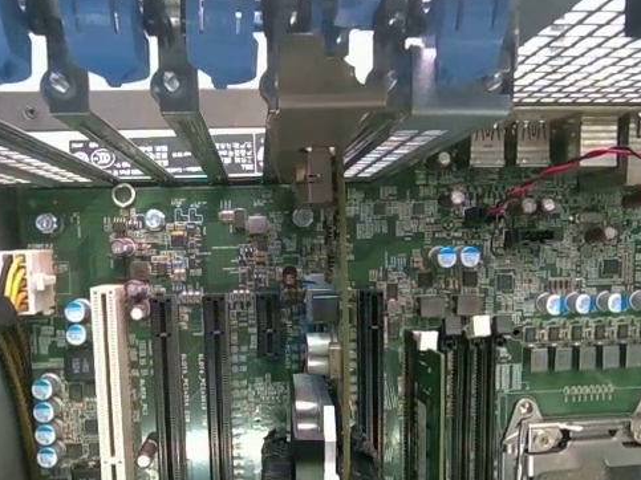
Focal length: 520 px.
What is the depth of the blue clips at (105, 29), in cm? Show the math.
Actual size ≈ 1.2 cm
Endpoints: (67, 38), (141, 21)
Size in pixels = √((141 − 67)² + (38 − 21)²) = 76 px
Depth = focal length × actual size / size in pixels = 520 × 1.2 / 76 = 8.2 cm
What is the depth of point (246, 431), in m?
0.21
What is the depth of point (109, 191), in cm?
20.2
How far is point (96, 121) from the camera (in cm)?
10.6
